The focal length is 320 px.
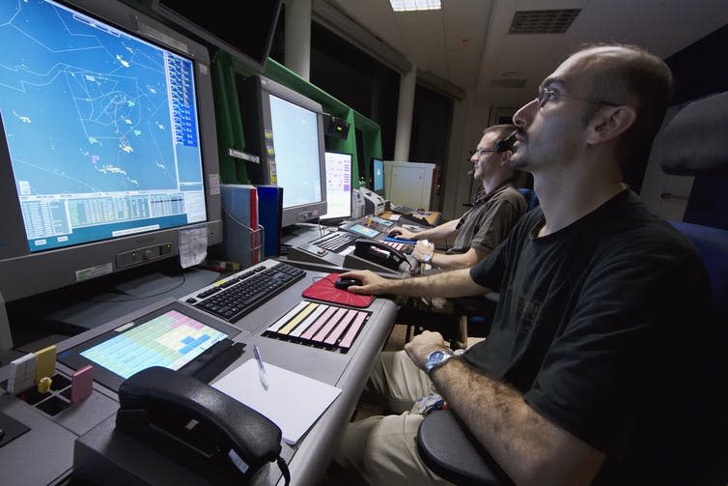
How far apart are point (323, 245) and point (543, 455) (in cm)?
106

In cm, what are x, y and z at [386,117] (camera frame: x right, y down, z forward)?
(41, -225, 573)

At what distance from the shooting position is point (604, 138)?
30.6 inches

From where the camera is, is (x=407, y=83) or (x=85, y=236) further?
(x=407, y=83)

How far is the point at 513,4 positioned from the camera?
328cm

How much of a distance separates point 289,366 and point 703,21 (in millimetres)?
5207

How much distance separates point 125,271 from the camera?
0.88 m

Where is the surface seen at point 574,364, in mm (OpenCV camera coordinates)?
(356, 206, 539)

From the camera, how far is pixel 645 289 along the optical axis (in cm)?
54

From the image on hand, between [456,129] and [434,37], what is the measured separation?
298 centimetres

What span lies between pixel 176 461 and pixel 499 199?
1.81m

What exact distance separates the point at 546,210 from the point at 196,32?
123 cm

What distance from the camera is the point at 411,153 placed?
6844 mm

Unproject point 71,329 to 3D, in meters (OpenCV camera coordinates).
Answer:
(-0.58, 0.17, 0.63)

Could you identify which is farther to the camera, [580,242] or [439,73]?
[439,73]

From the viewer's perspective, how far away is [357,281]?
40.2 inches

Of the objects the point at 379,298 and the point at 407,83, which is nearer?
the point at 379,298

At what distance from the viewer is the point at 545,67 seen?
16.4 ft

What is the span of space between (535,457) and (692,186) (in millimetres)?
4786

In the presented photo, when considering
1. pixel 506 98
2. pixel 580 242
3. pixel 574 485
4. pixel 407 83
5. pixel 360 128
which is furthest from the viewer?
pixel 506 98

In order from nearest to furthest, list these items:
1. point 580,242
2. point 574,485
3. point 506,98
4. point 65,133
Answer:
point 574,485 → point 65,133 → point 580,242 → point 506,98

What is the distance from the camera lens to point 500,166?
2049 millimetres

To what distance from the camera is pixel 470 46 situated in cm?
454
